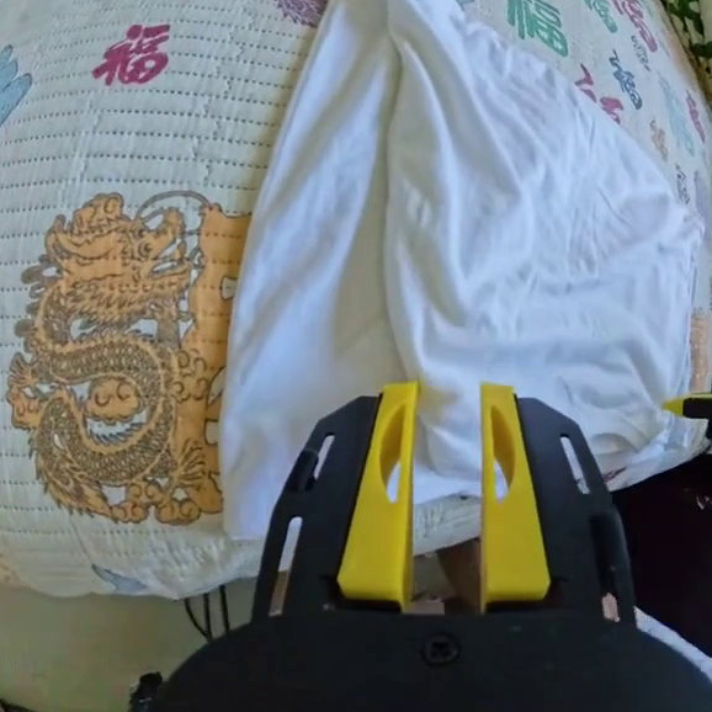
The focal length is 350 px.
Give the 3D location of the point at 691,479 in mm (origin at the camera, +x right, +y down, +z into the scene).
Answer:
(813, 308, 544)

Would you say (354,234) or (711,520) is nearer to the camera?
(354,234)

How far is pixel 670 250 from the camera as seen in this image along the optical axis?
0.327 m

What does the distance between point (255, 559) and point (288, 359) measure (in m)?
0.120

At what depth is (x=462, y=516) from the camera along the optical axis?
9.44 inches

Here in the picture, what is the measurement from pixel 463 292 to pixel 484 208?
0.195ft

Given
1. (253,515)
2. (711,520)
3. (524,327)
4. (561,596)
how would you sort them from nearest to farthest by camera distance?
(561,596) → (253,515) → (524,327) → (711,520)

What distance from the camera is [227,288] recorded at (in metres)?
0.185

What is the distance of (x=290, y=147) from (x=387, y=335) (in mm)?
124

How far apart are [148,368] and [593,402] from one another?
355 mm

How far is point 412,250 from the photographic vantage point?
0.197 m

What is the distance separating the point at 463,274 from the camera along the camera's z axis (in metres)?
0.207

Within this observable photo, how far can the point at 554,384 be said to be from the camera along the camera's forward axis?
0.855 ft

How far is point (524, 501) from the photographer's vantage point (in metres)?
0.068

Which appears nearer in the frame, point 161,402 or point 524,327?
point 161,402

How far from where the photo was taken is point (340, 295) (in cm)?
19.6

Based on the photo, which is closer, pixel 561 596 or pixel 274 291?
pixel 561 596

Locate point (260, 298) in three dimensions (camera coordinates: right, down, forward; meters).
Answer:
(-0.051, -0.030, 0.183)

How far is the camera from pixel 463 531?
0.248 meters

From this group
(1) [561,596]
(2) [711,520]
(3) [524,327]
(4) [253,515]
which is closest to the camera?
(1) [561,596]

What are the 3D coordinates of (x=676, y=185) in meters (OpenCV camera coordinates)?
(0.478, -0.291, 0.348)

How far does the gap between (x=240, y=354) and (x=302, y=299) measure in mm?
43

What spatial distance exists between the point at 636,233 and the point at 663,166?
0.192 metres
